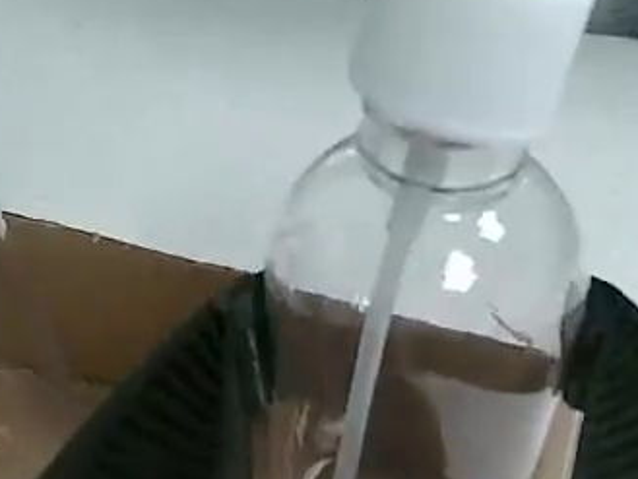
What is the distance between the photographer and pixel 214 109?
33.2cm

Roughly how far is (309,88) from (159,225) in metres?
0.085

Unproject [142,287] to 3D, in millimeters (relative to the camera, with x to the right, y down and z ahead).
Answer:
(-41, 11, 213)

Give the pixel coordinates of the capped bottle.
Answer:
[435, 249]

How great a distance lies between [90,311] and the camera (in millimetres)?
220

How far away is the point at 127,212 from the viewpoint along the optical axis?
0.302 metres

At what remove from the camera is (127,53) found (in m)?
0.359

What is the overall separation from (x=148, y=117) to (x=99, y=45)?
53 mm

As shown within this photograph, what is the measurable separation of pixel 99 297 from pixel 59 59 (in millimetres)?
174

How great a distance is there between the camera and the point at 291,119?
32.8 centimetres

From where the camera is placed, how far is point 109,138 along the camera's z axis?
325 mm

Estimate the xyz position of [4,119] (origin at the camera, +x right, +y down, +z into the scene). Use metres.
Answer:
(-0.116, -0.045, 0.338)

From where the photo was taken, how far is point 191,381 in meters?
0.112

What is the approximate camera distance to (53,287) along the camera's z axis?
0.218m

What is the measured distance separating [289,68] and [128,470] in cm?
26.9
